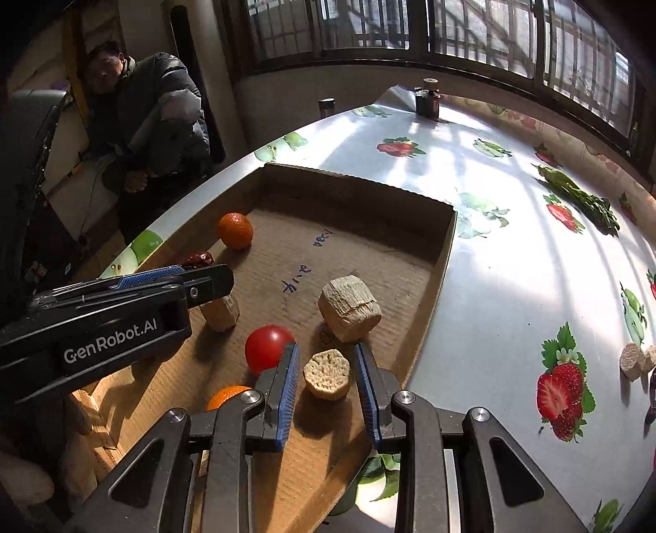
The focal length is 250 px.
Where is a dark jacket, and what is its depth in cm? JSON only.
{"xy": [151, 121], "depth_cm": 59.0}
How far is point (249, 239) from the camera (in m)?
0.21
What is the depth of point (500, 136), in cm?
38.3
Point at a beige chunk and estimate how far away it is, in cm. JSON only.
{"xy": [349, 308], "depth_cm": 13.0}
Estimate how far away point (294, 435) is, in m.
0.12
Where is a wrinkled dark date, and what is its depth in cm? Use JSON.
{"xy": [199, 260], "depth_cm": 17.8}
